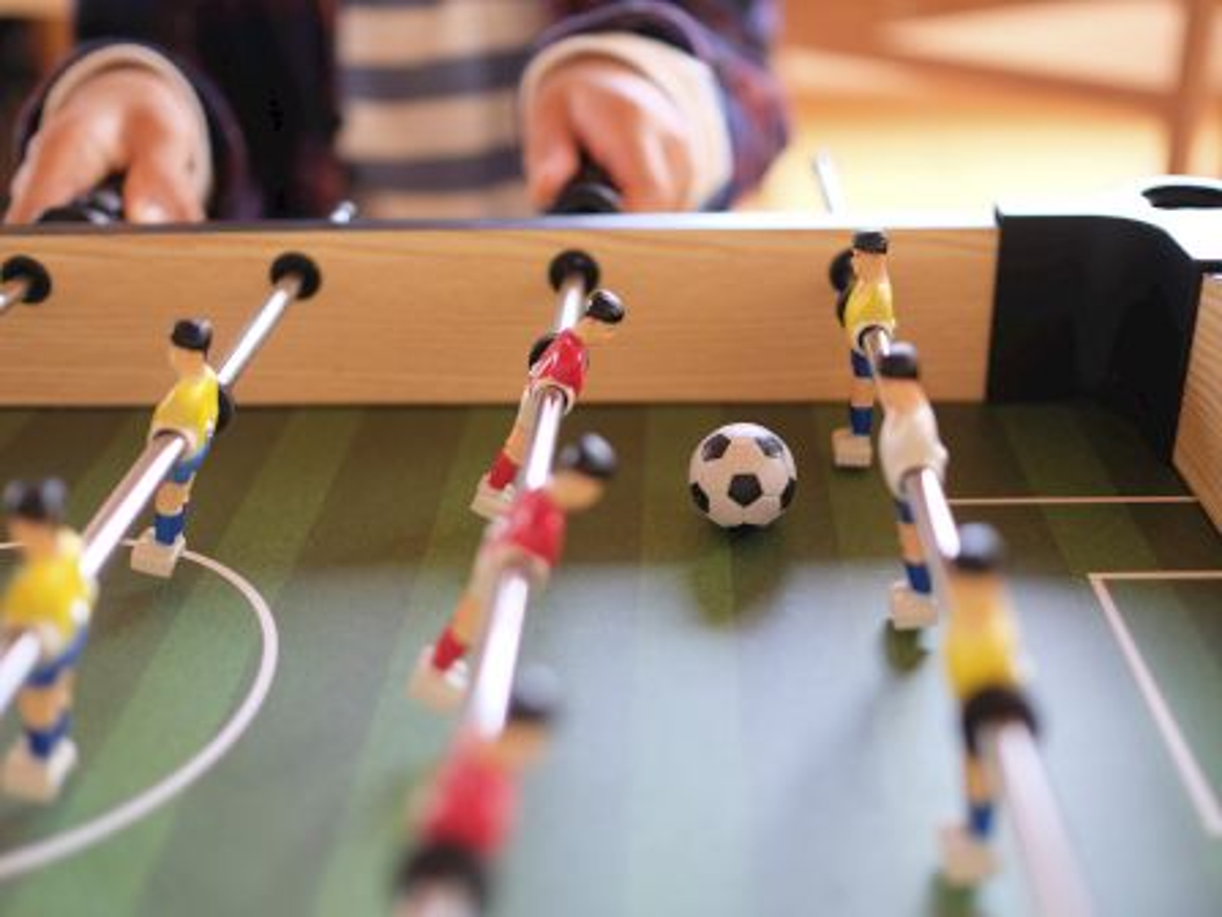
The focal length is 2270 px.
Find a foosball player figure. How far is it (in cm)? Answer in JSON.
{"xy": [980, 691], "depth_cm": 47.5}
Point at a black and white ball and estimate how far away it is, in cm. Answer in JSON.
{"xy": [743, 476], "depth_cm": 62.8}
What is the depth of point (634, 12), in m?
0.846
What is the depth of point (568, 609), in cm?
60.0
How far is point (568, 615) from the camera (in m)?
0.597
